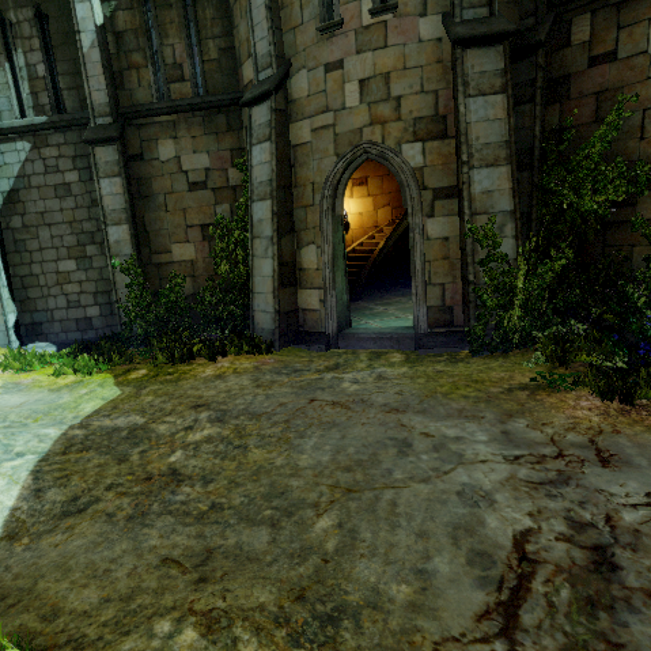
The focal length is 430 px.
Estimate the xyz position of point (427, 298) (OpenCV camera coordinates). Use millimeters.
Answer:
(1944, -531, 8726)

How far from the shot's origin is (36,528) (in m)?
3.70

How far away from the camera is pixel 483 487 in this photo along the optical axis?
13.5 feet

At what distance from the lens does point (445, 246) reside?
8546 mm

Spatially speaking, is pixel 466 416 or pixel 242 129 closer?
pixel 466 416

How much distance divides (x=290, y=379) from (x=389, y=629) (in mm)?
4974

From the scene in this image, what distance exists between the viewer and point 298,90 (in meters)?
8.95

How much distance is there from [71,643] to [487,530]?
298 cm

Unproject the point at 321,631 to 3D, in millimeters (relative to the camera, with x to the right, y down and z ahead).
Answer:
(-37, 1866, 2673)

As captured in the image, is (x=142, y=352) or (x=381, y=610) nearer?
(x=381, y=610)

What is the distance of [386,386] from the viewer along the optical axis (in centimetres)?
684

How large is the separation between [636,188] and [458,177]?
2.74m

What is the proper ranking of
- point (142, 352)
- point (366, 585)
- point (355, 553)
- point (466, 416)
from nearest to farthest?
point (366, 585), point (355, 553), point (466, 416), point (142, 352)

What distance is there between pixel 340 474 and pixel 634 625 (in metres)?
2.38

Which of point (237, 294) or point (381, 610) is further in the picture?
point (237, 294)

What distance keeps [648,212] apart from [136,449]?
8650mm

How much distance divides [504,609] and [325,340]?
6.75 metres

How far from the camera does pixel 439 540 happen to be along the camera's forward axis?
11.4ft

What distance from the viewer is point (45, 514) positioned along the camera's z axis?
384cm

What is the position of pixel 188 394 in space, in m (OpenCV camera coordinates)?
(-2.28, 1.14, 6.99)

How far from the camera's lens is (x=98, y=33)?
9.67 meters

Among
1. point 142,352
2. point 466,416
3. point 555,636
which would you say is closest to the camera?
point 555,636

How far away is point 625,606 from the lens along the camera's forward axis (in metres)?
2.86
